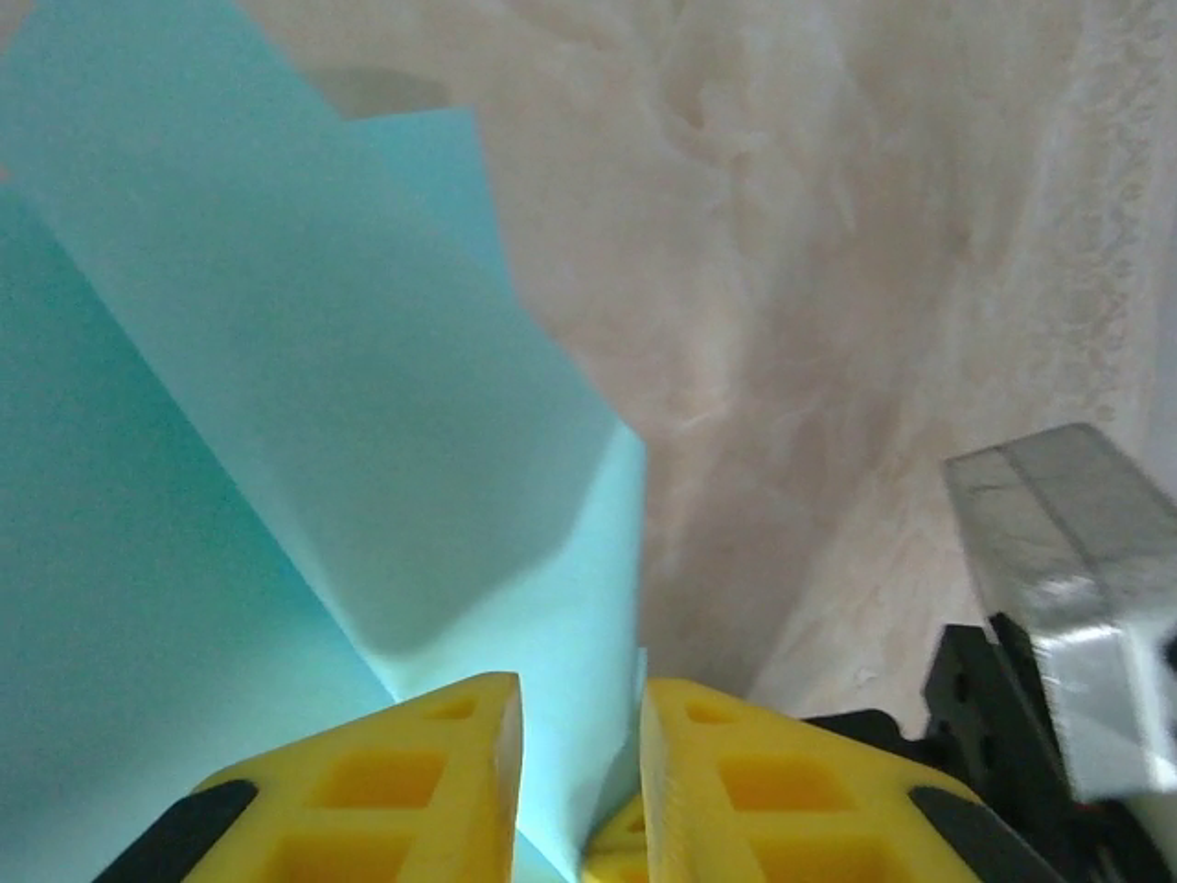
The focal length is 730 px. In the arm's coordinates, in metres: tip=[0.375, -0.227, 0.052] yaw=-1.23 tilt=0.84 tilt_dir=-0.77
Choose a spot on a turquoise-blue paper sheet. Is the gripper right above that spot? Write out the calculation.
Turquoise-blue paper sheet: pixel (297, 262)
Spot straight below the gripper: (441, 642)
Offset right in the picture ≈ -0.022 m
Offset up in the picture ≈ 0.058 m
Picture right, in the arm's axes = (cos(yaw), sin(yaw)) = (cos(-1.23), sin(-1.23)) = (0.334, -0.942)
Picture up, in the arm's axes = (-sin(yaw), cos(yaw)) = (0.942, 0.334)
Move = offset right × picture right + offset up × picture up = -0.022 × (0.334, -0.942) + 0.058 × (0.942, 0.334) = (0.047, 0.040) m
New position = tip + move = (0.375, -0.227) + (0.047, 0.040) = (0.422, -0.187) m
Distance to move = √(0.047² + 0.040²) = 0.062 m
Lined up (within 0.02 m)? 0.062 ≥ 0.02, so no
